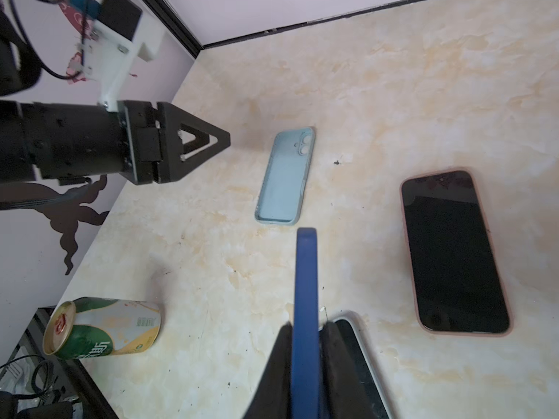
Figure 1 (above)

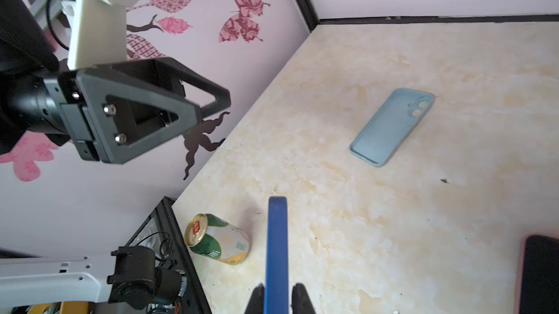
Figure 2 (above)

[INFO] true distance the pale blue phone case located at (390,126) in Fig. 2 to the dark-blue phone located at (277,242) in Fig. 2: 39.6 centimetres
